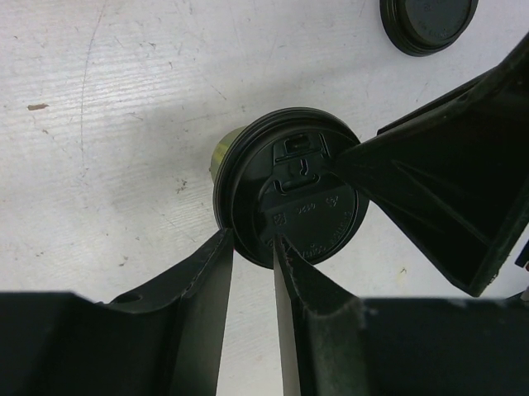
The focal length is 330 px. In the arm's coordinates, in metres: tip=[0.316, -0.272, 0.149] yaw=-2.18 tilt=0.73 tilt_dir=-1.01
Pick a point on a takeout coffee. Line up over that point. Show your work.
Takeout coffee: at (288, 194)
Where the gripper would land: (242, 228)
Offset right in the image ≈ 0.024 m
Offset up in the image ≈ 0.017 m
Image right, in the arm's axes = (cos(yaw), sin(yaw)) = (cos(-2.18), sin(-2.18)) = (-0.572, -0.820)
Image up, in the arm's axes = (-sin(yaw), cos(yaw)) = (0.820, -0.572)
Move = offset right · image right + offset up · image up = 0.024 · (-0.572, -0.820) + 0.017 · (0.820, -0.572) = (0.000, -0.029) m
New position = tip + move = (0.316, -0.272) + (0.000, -0.029) = (0.316, -0.301) m
Length of the move = √(0.000² + (-0.029)²) = 0.029 m
Lined up before moving (within 0.02 m)? 0.029 ≥ 0.02, so no
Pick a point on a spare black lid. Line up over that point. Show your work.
Spare black lid: at (428, 23)
Where the gripper would land: (242, 228)
Offset right in the image ≈ 0.190 m
Offset up in the image ≈ 0.139 m
Image right, in the arm's axes = (cos(yaw), sin(yaw)) = (cos(-2.18), sin(-2.18)) = (-0.572, -0.820)
Image up, in the arm's axes = (-sin(yaw), cos(yaw)) = (0.820, -0.572)
Move = offset right · image right + offset up · image up = 0.190 · (-0.572, -0.820) + 0.139 · (0.820, -0.572) = (0.005, -0.235) m
New position = tip + move = (0.316, -0.272) + (0.005, -0.235) = (0.321, -0.507) m
Length of the move = √(0.005² + (-0.235)²) = 0.235 m
Lined up before moving (within 0.02 m)? 0.235 ≥ 0.02, so no
